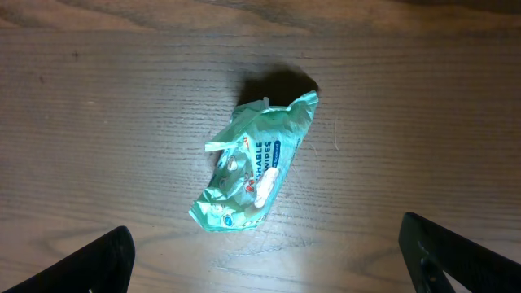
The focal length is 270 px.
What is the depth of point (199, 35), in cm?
17.4
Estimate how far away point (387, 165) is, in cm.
20.6
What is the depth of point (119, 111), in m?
0.204
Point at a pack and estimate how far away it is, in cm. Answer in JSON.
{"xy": [253, 167], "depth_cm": 16.0}
